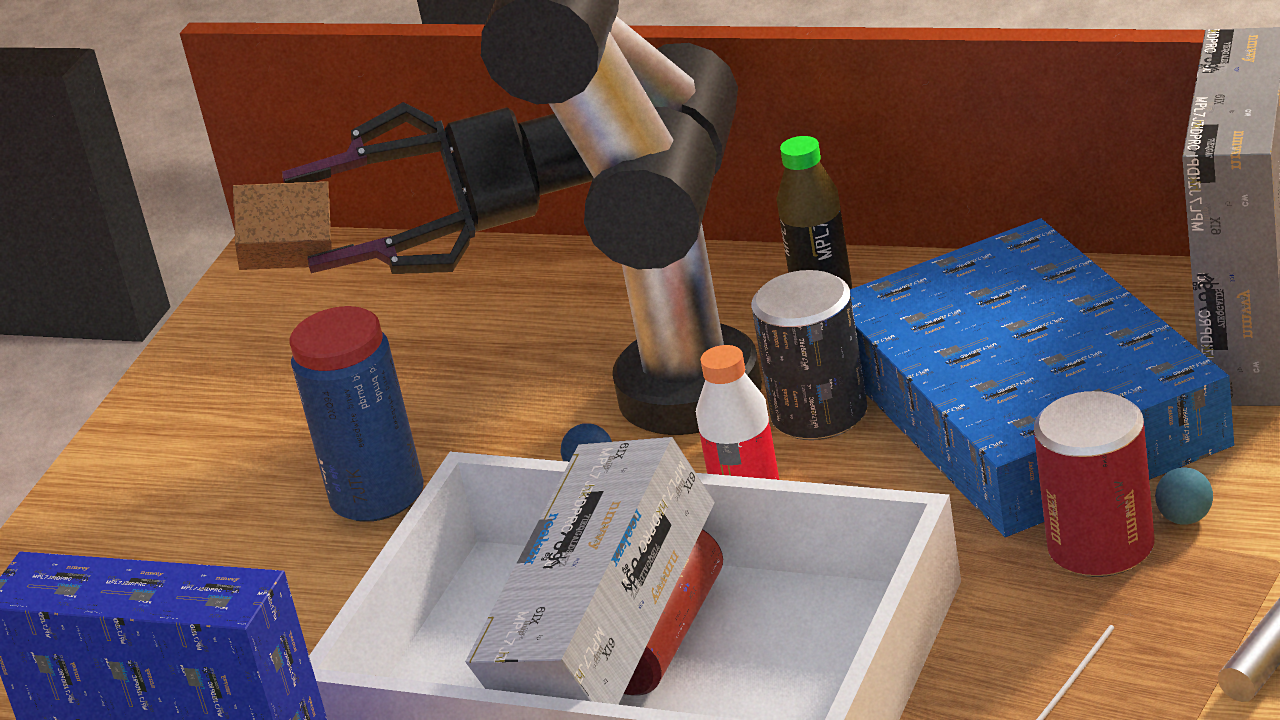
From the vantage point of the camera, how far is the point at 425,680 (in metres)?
2.108

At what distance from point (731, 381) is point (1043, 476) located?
0.230 m

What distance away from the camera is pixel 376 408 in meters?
2.233

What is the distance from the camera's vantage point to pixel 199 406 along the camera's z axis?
2.465 meters

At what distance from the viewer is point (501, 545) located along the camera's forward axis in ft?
7.307

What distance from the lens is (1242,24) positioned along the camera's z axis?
4.131m

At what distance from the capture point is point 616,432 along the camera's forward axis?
7.653 feet

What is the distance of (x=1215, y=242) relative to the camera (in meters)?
2.151

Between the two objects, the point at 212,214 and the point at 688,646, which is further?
the point at 212,214

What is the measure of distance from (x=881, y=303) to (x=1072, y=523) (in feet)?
1.014

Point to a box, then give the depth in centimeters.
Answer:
(594, 573), 197.7 centimeters

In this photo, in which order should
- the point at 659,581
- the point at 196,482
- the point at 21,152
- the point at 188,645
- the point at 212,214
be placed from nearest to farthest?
the point at 188,645 → the point at 659,581 → the point at 196,482 → the point at 21,152 → the point at 212,214

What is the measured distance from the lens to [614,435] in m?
2.330

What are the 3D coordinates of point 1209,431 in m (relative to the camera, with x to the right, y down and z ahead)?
(0.408, 0.051, 2.168)

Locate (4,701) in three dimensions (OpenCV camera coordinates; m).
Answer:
(-0.457, 0.245, 2.176)

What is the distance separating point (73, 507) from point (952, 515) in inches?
27.45

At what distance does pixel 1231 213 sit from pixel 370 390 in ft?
2.080

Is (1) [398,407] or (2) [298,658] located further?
(1) [398,407]
